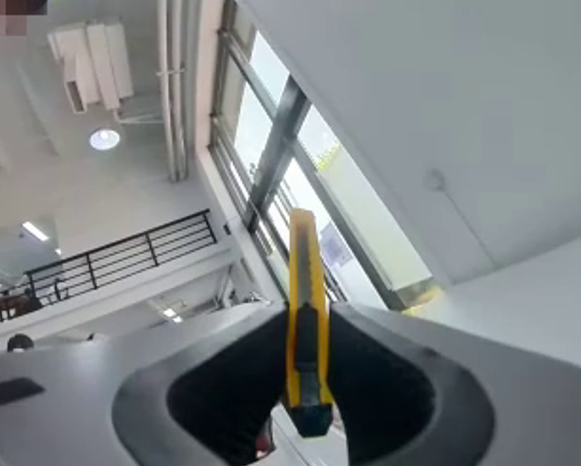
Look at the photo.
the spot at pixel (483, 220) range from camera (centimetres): 117.1
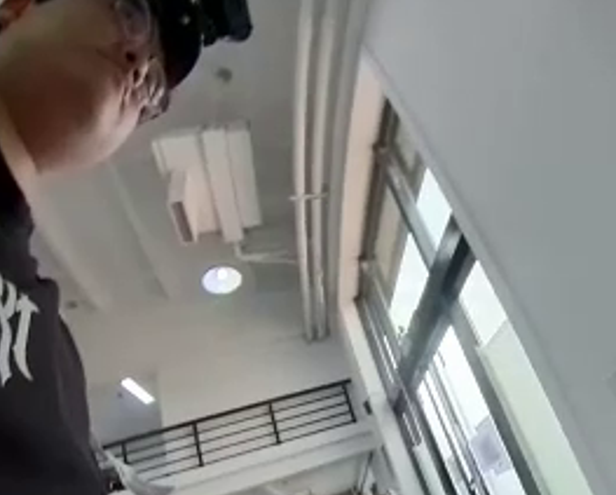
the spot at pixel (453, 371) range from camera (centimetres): 259.3
